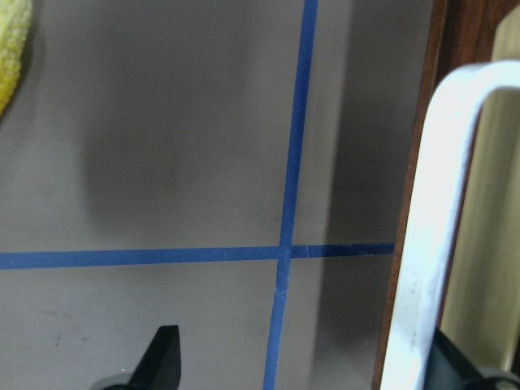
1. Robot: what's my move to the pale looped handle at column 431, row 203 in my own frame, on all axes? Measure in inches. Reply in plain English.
I'd say 1.6 inches right, 2.4 inches up and 1.4 inches back.
